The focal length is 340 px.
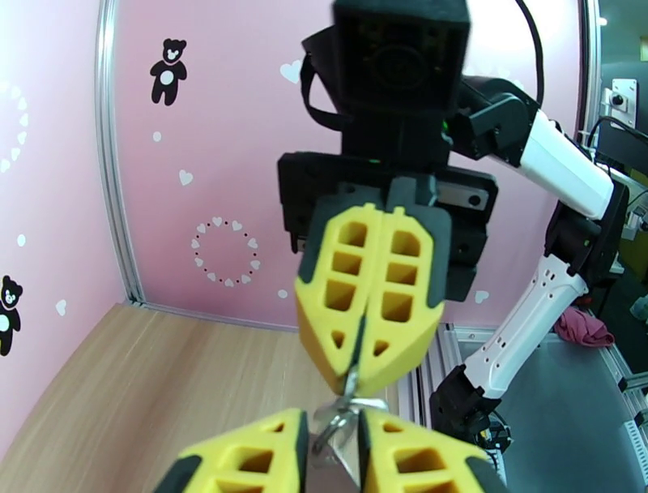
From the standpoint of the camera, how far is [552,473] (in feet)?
1.193

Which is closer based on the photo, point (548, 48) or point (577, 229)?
point (577, 229)

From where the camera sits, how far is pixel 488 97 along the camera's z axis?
20.1cm

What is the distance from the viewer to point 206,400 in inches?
20.47

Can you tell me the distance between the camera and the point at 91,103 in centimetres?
56.2

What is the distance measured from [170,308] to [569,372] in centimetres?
99.0

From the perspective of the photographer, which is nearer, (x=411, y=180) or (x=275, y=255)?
(x=411, y=180)

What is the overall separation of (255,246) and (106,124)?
47.3cm

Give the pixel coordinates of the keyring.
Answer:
[326,430]

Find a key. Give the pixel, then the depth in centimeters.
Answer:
(353, 379), 9.9 centimeters

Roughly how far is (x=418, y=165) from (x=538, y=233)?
0.616 meters

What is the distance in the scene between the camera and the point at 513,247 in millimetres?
646

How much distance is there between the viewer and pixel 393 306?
0.379 ft

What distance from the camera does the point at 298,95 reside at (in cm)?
56.4

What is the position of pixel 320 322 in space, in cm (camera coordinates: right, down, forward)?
(-0.4, 2.2, 11.0)

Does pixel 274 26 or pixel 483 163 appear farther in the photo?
pixel 483 163

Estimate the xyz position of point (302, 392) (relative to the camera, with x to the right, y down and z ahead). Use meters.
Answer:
(-0.050, 0.241, 0.555)

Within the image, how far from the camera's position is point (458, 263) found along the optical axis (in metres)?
0.165

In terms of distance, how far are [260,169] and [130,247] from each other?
0.425 meters
